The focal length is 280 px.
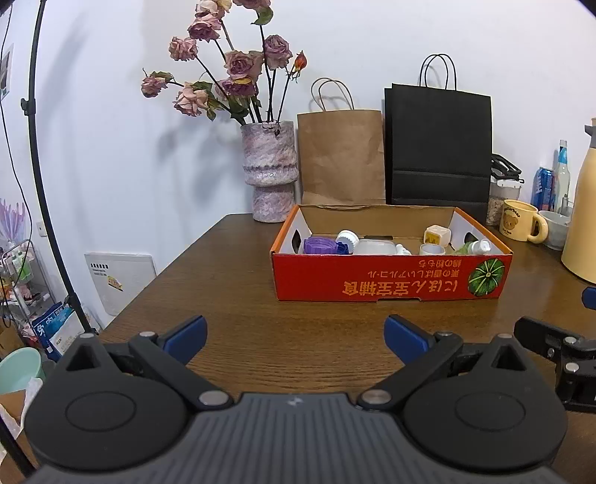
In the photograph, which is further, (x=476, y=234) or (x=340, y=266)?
(x=476, y=234)

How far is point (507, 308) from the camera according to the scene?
0.983 feet

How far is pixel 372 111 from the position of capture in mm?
587

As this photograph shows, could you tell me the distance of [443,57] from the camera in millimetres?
528

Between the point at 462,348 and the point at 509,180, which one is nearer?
the point at 462,348

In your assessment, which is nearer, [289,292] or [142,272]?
[289,292]

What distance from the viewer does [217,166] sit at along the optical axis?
0.759 m

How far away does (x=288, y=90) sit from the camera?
64.1 cm

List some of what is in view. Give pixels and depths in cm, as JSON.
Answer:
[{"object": "wooden table", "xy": [231, 298], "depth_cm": 38.5}]

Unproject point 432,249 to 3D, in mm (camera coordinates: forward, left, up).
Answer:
(433, -231, -1)

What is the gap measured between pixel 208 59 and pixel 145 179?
17.23 inches

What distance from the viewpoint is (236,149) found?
2.400 feet

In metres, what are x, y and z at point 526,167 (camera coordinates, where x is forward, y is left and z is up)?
(0.594, -0.695, 0.243)

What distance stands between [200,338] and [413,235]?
50.4 cm

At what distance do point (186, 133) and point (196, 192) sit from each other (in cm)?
18.6

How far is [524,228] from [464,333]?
413 millimetres

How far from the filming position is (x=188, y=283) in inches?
16.93

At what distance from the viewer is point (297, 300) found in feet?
1.207
